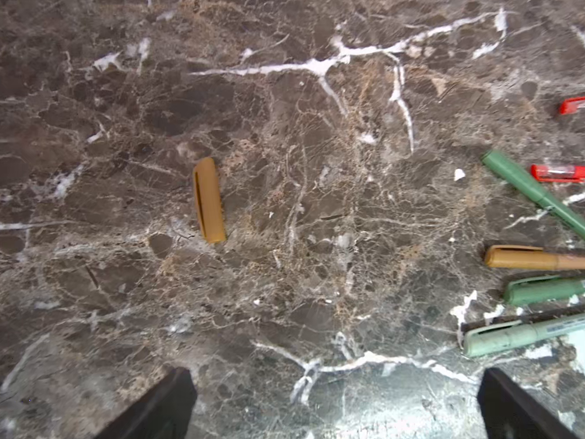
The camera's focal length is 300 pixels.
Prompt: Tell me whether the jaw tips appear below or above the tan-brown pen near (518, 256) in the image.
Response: below

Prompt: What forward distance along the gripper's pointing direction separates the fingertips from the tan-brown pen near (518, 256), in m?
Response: 0.134 m

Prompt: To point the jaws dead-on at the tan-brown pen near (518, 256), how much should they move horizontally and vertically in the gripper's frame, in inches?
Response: 5.9 in right; 1.8 in down

